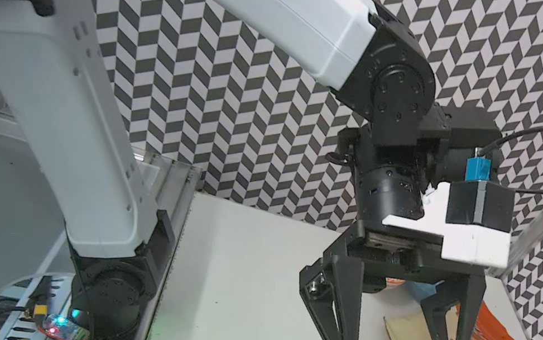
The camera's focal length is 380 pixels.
[request] Guess how far the point at (x=303, y=124) is from the lens. Report lengths in centimetres.
[reply] 64.9
[request] How far is the point at (x=77, y=241) from where the picture was taken? Report lengths in centimetres.
[reply] 37.4
[request] How far back from the lens is the point at (x=210, y=314)? Report lengths in centimetres.
[reply] 53.0
[request] If I drew a straight line from the point at (x=77, y=241) to the point at (x=287, y=34), how long would it be? Report lengths in centimetres.
[reply] 26.0
[request] Looking at this photo, what's the depth of the point at (x=509, y=3)? Report lengths in centimetres.
[reply] 52.9
[request] Can you see whether the point at (x=494, y=26) or the point at (x=287, y=34) is farther from the camera?
[reply] point at (x=494, y=26)
[request] What is the depth value of the point at (x=183, y=305)? Report lengths in centimetres.
[reply] 53.0
[request] Calculate the distance from the point at (x=303, y=124) to the point at (x=509, y=3). Report lengths in centimetres.
[reply] 35.7
